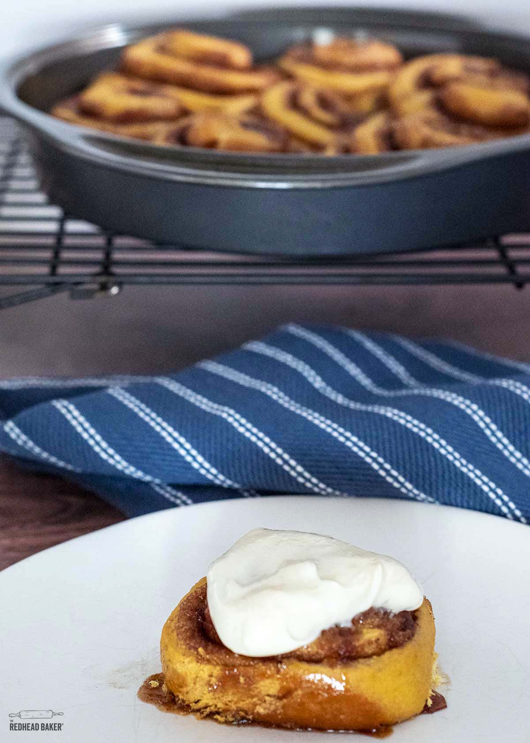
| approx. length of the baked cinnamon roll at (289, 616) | 72 millimetres |
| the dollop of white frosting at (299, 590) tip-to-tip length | 55 millimetres |
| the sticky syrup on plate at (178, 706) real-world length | 83 millimetres |
